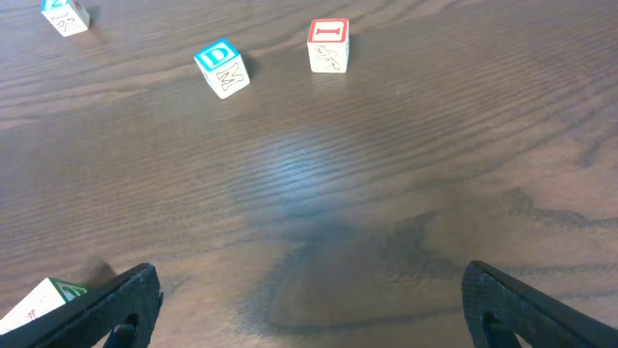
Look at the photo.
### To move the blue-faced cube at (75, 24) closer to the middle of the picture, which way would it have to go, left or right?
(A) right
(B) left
(A) right

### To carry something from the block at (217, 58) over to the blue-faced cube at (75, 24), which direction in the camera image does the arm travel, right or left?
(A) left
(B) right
(A) left

